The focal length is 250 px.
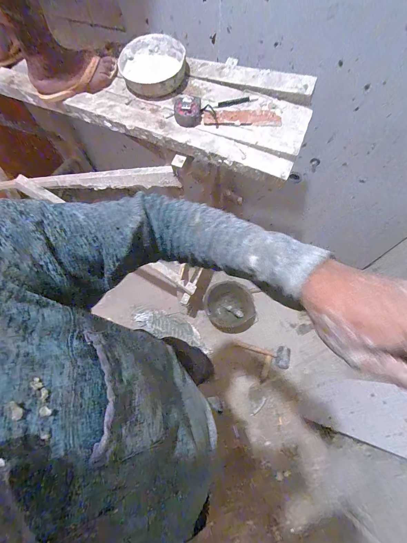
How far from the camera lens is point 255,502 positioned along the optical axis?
3.674 ft

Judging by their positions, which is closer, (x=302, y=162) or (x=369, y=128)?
(x=369, y=128)

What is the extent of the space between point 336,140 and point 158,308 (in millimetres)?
1147

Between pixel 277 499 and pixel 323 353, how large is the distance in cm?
67.7

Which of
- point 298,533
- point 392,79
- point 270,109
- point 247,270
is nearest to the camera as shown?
point 247,270

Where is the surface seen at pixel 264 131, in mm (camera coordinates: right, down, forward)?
(153, -349, 624)

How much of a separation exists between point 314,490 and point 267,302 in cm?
84.7

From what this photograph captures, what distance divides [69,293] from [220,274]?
120.1 centimetres

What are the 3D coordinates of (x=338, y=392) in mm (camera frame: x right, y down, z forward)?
(613, 549, 1141)

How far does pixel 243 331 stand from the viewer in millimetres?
1424

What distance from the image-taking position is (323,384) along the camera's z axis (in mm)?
1228

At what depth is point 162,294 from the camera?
143.2 cm

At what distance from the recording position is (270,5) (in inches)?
26.51

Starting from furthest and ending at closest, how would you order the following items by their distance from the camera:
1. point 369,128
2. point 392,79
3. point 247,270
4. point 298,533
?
point 298,533 > point 369,128 > point 392,79 > point 247,270

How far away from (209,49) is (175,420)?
101.9 cm

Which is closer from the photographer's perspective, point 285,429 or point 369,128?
point 369,128

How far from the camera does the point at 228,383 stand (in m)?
1.34

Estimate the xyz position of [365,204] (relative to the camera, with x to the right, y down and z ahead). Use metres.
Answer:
(0.700, -0.289, 1.081)

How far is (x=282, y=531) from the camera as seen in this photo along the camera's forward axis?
1.05 m

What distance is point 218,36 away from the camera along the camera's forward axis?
763 millimetres

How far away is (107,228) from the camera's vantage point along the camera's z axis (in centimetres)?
25.4

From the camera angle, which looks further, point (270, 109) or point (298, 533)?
point (298, 533)

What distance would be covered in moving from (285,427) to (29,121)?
5.323 feet
